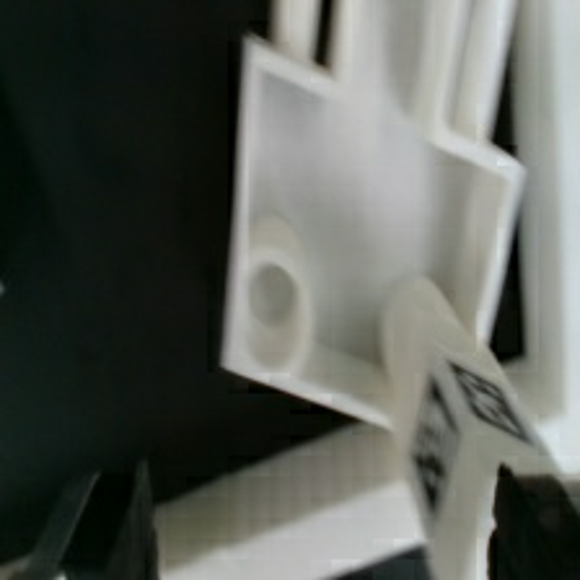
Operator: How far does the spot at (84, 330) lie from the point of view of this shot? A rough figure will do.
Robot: 189 mm
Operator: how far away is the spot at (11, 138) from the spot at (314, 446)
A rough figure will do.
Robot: 154 mm
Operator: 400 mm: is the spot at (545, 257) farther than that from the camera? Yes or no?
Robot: no
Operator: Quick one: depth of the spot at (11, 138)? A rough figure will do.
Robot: 170 mm
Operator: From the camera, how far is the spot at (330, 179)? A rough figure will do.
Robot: 175 mm
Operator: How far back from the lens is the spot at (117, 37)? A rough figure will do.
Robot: 163 mm
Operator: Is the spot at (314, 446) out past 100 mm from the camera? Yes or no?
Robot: yes
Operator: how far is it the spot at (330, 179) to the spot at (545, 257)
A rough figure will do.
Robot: 93 mm
